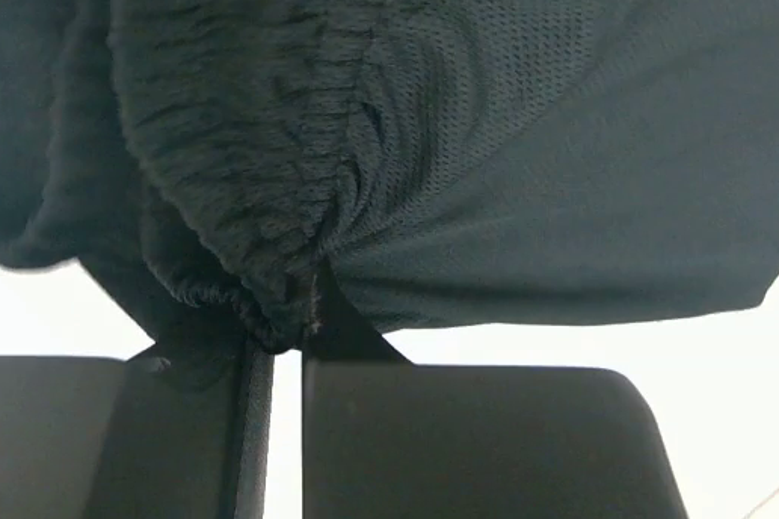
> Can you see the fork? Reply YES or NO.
NO.
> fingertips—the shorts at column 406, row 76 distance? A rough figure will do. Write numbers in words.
Five centimetres.
